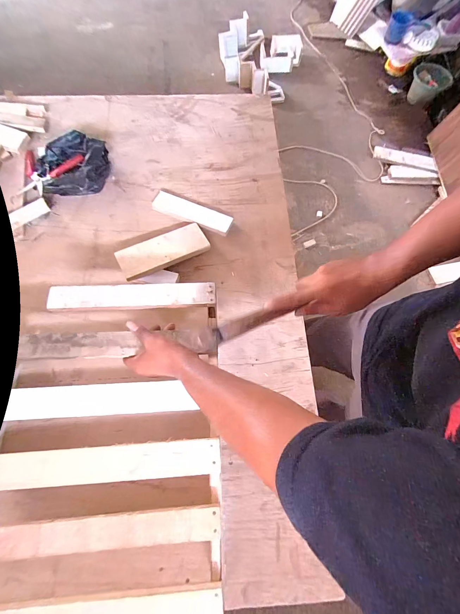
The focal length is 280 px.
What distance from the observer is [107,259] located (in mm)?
648

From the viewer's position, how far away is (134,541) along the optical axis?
0.385m

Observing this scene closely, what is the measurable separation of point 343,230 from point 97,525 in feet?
4.938

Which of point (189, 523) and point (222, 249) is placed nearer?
point (189, 523)

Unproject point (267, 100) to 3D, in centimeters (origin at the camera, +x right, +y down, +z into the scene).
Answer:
(11.2, -61.0, 82.4)

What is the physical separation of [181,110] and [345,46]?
72.81 inches

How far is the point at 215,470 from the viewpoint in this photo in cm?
42.5

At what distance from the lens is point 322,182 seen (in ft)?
5.112

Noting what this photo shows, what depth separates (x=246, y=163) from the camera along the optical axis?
740mm

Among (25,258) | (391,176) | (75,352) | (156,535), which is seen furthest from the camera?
(391,176)

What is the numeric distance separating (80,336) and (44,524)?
10.70 inches

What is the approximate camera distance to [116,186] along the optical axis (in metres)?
0.704

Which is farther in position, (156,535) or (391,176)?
(391,176)

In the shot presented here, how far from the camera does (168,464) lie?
420 millimetres

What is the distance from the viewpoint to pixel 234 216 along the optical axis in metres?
0.684

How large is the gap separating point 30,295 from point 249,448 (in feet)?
1.926

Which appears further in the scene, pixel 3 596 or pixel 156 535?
pixel 3 596

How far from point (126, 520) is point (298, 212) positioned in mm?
1488

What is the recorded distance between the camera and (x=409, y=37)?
1.590m

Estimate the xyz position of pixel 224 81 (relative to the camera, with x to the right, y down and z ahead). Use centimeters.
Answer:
(-3.7, -153.4, 189.6)

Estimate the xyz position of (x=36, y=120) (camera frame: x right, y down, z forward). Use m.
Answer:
(-0.521, -0.502, 0.749)

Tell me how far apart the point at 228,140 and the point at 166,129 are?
0.589ft

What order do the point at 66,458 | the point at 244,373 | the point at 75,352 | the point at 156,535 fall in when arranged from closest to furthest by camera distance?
the point at 156,535, the point at 66,458, the point at 75,352, the point at 244,373
